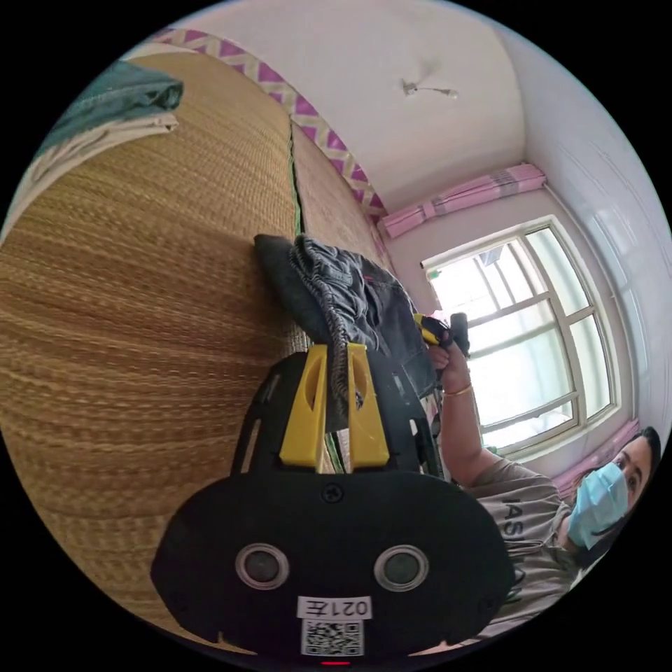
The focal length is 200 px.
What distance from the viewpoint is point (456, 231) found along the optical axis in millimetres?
2562

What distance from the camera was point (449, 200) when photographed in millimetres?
2358

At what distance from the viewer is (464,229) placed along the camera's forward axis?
2491mm

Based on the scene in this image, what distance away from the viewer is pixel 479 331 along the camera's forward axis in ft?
8.526

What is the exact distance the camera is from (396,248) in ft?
10.196

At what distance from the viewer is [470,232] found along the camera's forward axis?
2441 mm

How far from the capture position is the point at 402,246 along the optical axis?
120.06 inches

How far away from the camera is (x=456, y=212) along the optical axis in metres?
2.517

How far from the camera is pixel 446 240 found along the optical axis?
2.668 meters
